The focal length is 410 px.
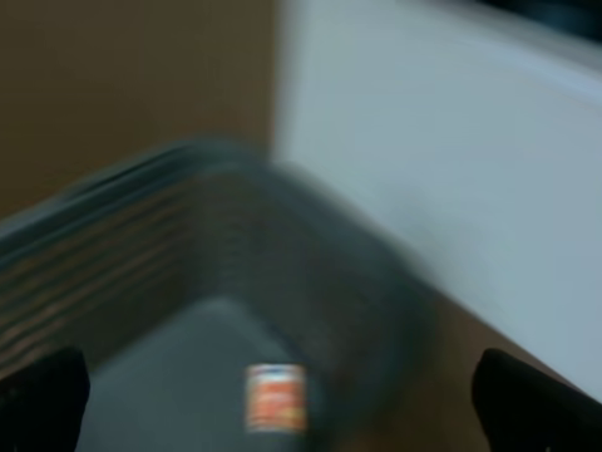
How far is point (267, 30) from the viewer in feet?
2.005

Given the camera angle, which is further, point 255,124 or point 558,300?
point 255,124

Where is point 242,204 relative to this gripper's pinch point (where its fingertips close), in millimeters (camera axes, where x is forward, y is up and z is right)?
(353, 58, -58)

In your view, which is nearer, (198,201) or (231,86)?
(198,201)

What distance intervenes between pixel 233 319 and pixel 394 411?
24.4 centimetres

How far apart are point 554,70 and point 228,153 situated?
34.5cm

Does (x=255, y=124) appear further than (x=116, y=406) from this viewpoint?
Yes

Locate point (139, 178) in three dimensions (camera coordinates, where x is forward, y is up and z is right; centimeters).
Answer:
(39.6, 4.7, -16.1)

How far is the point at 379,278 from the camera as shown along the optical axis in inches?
13.38

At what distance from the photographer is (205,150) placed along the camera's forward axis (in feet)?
1.390

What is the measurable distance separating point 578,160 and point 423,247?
0.828ft

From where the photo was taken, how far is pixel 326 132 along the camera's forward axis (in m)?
0.673

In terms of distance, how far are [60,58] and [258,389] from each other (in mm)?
430

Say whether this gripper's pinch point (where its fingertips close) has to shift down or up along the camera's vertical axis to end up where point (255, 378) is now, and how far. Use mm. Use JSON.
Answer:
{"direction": "down", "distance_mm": 157}

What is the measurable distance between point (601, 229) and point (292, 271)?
34.8cm

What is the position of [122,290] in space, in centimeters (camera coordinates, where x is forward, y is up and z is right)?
(45.2, -7.4, -20.4)

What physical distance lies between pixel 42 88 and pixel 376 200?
0.484 meters

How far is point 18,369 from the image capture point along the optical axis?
393mm

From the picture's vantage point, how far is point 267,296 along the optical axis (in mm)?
500

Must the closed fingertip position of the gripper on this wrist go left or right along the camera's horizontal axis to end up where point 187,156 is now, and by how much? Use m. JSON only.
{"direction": "left", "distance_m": 0.113}

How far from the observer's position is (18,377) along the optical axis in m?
0.073

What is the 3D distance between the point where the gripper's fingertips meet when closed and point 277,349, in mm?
451

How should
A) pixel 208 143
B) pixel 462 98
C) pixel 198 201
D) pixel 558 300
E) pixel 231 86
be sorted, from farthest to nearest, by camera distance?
1. pixel 231 86
2. pixel 558 300
3. pixel 462 98
4. pixel 198 201
5. pixel 208 143

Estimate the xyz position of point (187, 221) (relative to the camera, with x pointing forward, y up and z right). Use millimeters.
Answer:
(473, 5, -134)

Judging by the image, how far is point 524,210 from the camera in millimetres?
517

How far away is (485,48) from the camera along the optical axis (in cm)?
46.0

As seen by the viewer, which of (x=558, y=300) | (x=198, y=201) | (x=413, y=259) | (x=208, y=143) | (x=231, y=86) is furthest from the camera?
(x=413, y=259)
